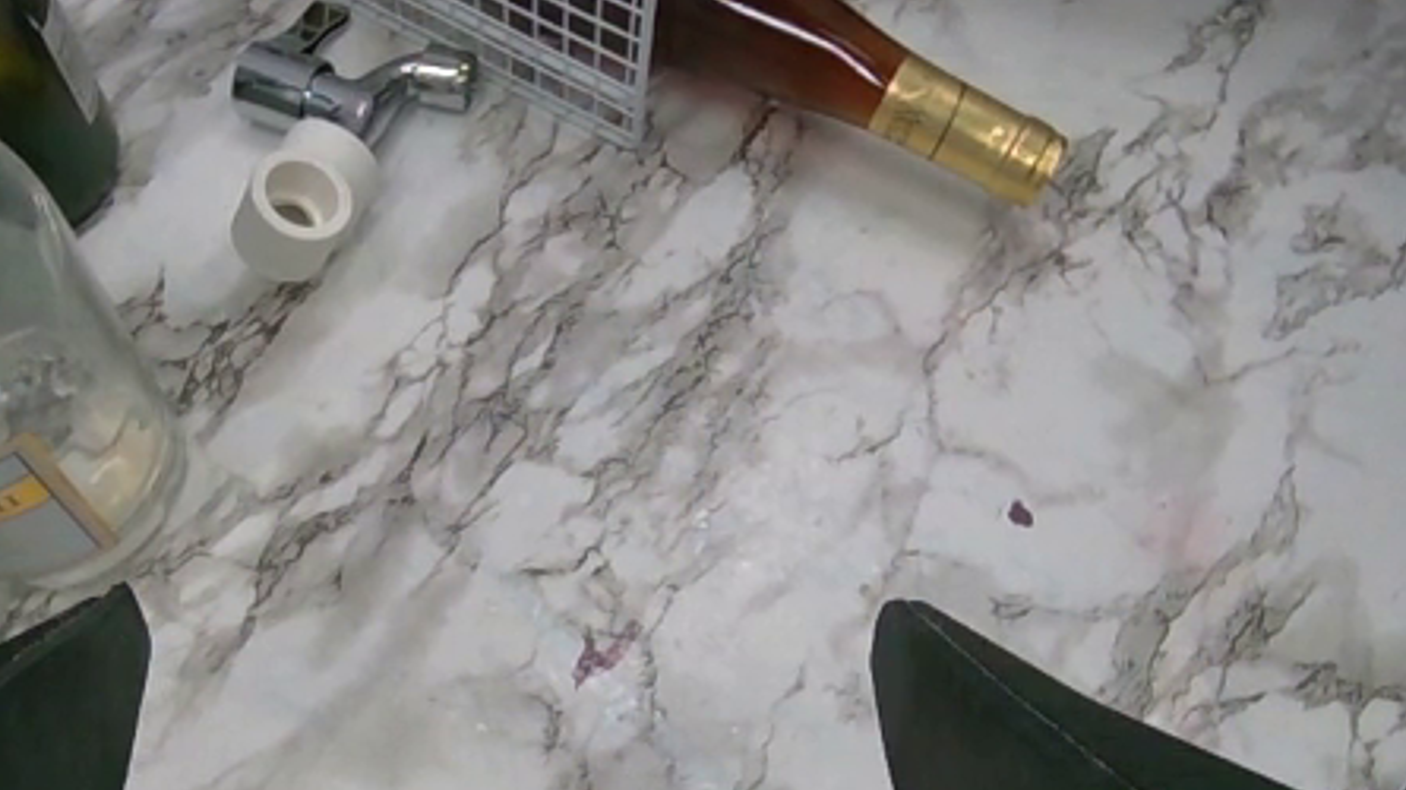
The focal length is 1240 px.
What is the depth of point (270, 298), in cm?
44.5
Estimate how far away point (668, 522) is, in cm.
41.1
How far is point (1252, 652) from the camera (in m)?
0.394
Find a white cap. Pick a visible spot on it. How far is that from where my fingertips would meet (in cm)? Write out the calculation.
Where the fingertips would meet: at (507, 631), depth: about 14.9 cm
White cap: at (311, 188), depth: about 41.1 cm
Forward = object depth - fingertip depth = 41.1 - 14.9 = 26.2 cm
Right of the fingertips: about -7.7 cm
Down from the fingertips: about -11.4 cm
Total distance = sqrt(forward^2 + right^2 + down^2) = sqrt(26.2^2 + (-7.7)^2 + (-11.4)^2) = 29.6 cm
